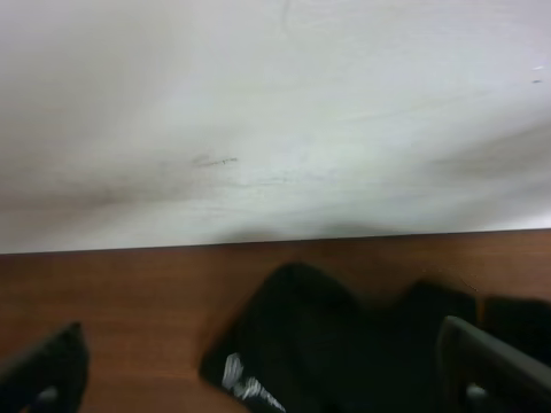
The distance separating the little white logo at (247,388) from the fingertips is 0.318 m.
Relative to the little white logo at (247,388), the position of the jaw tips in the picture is higher.
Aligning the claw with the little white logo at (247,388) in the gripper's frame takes 0.018 m to the left and 0.257 m down.
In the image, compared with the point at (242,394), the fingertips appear higher.
